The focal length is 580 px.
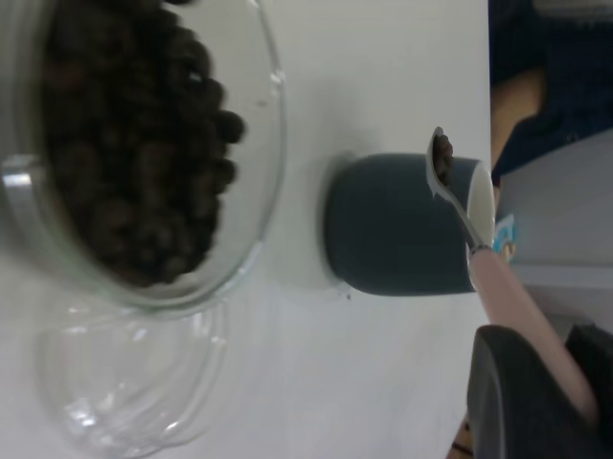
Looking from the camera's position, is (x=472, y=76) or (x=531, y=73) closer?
(x=472, y=76)

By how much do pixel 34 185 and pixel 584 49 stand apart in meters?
1.22

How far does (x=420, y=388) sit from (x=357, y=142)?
0.28 m

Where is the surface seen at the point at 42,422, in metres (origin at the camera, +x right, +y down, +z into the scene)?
(-0.089, 0.062, 0.196)

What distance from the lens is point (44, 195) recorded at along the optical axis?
10.4 cm

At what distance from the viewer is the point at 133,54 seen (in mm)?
126

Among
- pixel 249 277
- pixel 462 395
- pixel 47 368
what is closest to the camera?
pixel 47 368

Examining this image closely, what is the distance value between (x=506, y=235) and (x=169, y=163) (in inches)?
60.19

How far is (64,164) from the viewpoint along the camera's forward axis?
109 millimetres

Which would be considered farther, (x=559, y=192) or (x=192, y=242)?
(x=559, y=192)

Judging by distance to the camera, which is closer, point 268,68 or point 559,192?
point 268,68

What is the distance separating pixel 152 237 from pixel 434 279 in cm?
23.3

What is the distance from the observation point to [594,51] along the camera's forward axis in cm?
112.1

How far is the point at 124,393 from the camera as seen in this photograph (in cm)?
22.8

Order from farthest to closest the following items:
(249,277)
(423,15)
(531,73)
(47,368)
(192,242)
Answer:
(531,73), (423,15), (249,277), (47,368), (192,242)

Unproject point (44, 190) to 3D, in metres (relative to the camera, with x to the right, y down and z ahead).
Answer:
(-0.047, -0.008, 0.104)

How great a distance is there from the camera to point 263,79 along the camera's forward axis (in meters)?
0.31

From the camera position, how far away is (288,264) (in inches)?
13.29

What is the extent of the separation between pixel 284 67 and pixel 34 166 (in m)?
0.24

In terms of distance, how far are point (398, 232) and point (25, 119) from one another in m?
0.26

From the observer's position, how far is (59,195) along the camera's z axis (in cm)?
10.7

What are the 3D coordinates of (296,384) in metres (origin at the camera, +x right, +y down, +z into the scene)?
(-0.010, 0.089, 0.351)

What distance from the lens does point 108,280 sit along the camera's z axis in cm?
11.5
